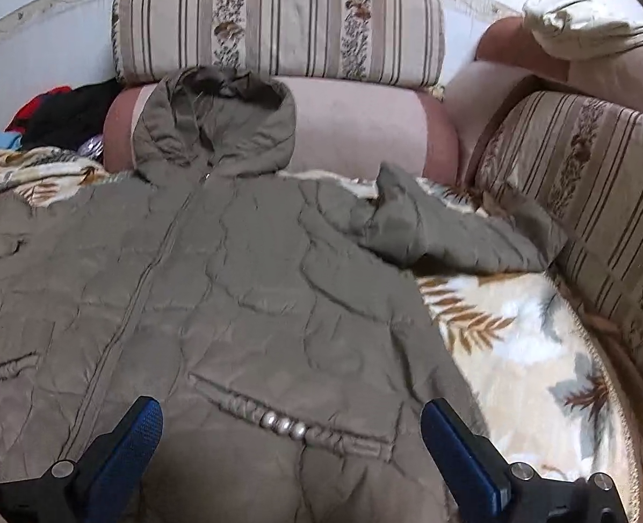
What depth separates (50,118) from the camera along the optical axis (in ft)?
1.952

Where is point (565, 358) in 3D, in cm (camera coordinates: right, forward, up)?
(29.3, 29.9, -10.0)

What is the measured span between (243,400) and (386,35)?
78.0 cm

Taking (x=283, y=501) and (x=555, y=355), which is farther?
(x=555, y=355)

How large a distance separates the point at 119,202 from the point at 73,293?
0.211 metres

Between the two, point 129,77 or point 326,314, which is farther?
point 129,77

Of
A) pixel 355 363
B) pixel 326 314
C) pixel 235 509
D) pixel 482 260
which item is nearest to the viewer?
pixel 235 509

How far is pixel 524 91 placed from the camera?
0.569 meters

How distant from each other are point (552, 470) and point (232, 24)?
856 millimetres

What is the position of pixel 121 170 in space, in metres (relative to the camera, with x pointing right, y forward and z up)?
(-0.427, 0.604, 0.214)

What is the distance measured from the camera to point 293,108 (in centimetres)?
54.4

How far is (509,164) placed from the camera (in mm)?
585

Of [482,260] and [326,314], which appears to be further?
[482,260]

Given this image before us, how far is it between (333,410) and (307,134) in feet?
1.838

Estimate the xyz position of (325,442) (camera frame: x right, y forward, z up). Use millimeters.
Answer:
(4, 173, -105)

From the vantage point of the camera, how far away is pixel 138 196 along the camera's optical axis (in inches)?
16.72

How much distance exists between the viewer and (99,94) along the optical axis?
63.0 centimetres

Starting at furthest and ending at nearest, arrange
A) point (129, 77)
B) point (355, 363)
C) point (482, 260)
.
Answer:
1. point (129, 77)
2. point (482, 260)
3. point (355, 363)

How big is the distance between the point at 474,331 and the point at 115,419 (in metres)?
0.338

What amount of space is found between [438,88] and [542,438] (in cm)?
89.5

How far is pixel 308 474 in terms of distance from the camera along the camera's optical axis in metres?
0.156

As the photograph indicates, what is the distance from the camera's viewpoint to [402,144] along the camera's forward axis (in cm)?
66.0

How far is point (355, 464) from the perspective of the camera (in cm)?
16.4
